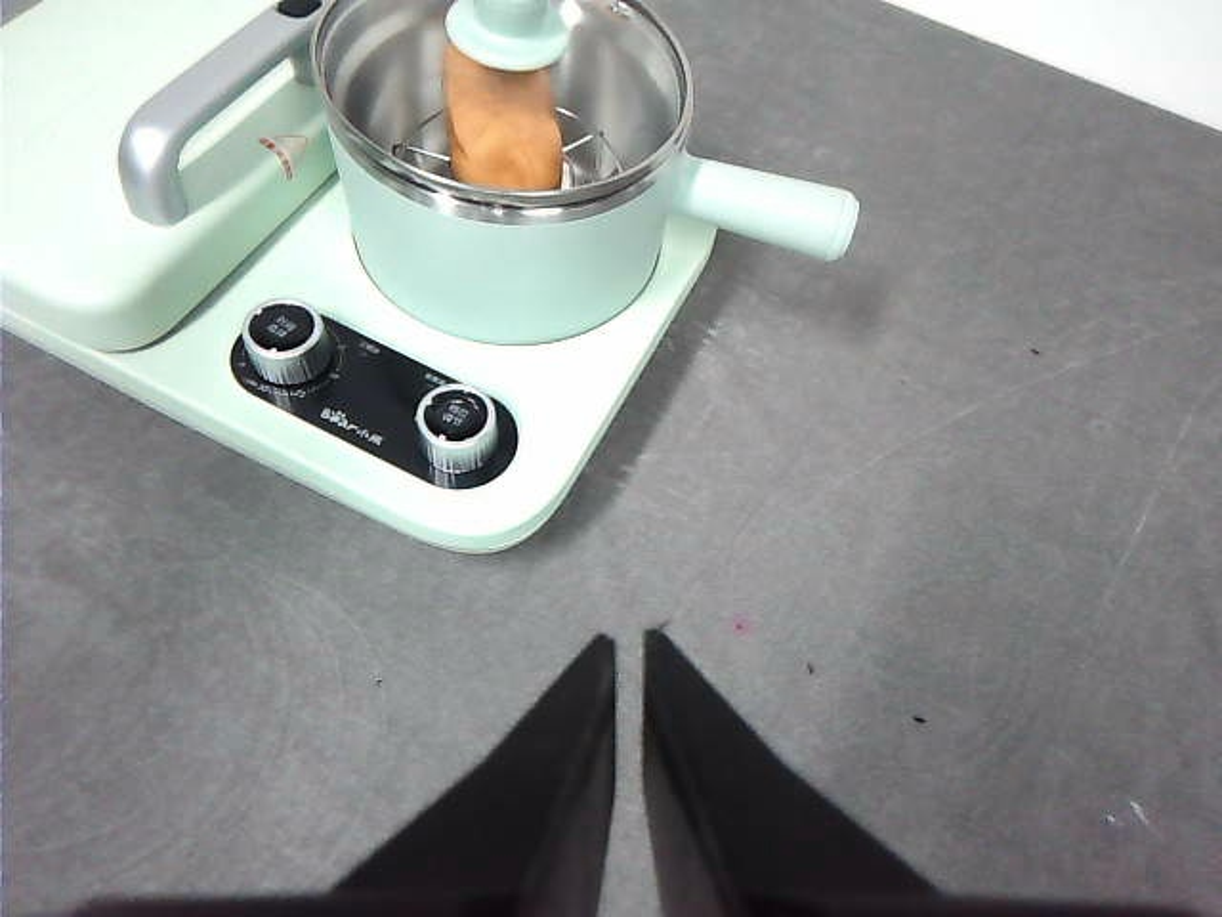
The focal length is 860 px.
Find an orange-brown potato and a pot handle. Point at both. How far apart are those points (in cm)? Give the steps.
Orange-brown potato: pixel (506, 144), depth ≈ 36.6 cm
Pot handle: pixel (808, 218), depth ≈ 38.3 cm
Offset in the image plane ≈ 13.4 cm
Depth offset = 38.3 - 36.6 = 1.7 cm
Total distance = √(offset in the image plane² + depth offset²) = √(13.4² + 1.7²) = 13.5 cm
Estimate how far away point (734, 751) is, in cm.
8.7
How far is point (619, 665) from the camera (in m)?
0.39
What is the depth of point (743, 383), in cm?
47.9
